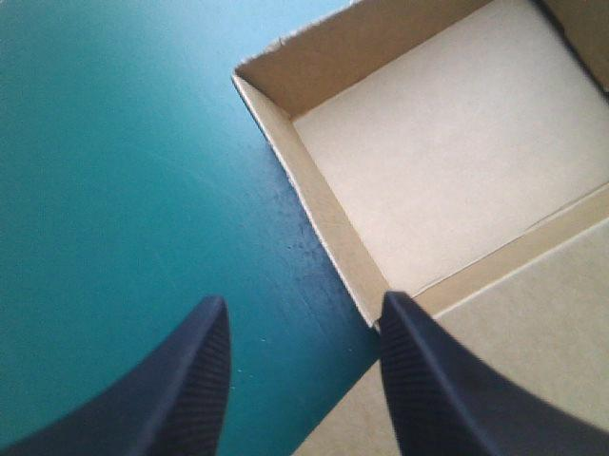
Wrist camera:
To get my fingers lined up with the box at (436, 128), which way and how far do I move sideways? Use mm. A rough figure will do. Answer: Looks like 111 mm right.
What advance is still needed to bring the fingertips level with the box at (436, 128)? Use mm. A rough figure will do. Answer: Approximately 277 mm.
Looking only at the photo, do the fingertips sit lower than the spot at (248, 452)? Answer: No.
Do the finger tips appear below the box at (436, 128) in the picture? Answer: Yes.
